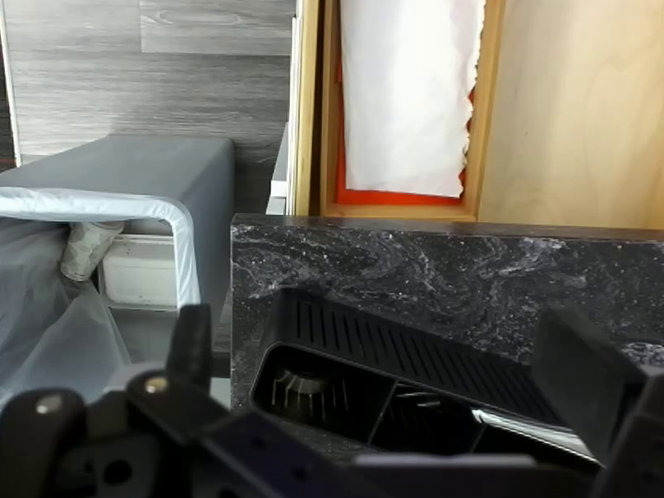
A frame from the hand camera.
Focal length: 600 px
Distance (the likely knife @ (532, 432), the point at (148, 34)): 117.1 cm
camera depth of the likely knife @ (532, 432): 41.1 cm
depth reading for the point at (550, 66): 63.0 cm
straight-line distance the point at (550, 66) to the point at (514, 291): 24.3 cm
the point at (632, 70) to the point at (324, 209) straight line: 33.1 cm
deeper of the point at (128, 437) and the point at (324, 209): The point at (324, 209)
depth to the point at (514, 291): 53.4 cm
